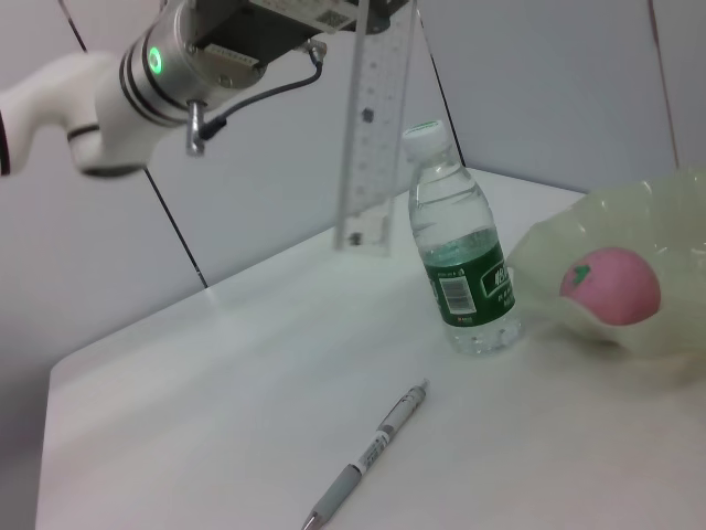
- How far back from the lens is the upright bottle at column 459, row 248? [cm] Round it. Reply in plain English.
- Close to 48 centimeters.
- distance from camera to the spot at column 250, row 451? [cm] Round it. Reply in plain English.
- About 51 centimeters.
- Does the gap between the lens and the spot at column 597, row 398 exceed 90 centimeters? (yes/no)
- No.
